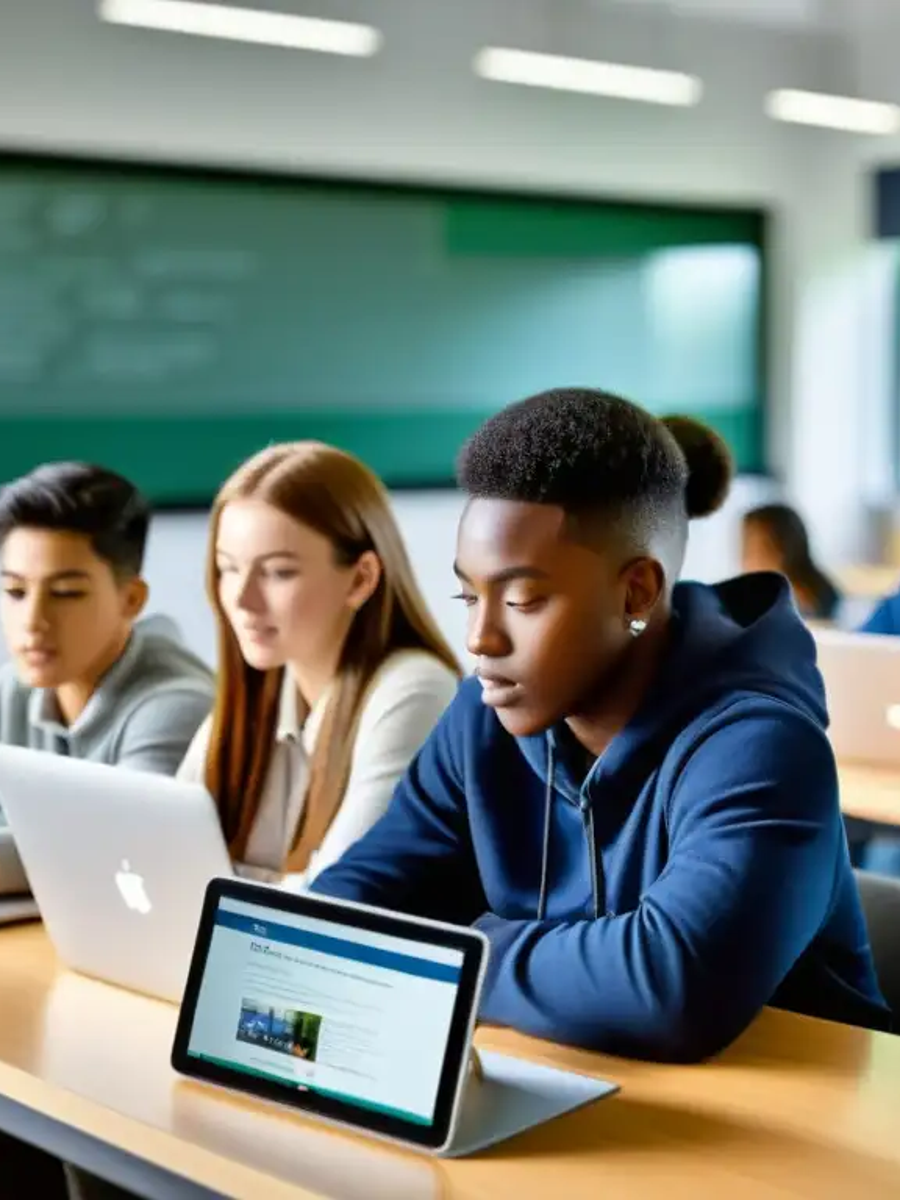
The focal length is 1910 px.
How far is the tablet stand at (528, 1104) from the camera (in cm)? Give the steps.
Edge pixels: (465, 1090), (617, 1090)
Actual span ≈ 12.4 cm
Apparent span = 617 - 465 = 152 px
Depth = focal length * actual span / apparent span = 1910 * 12.4 / 152 = 155.8 cm
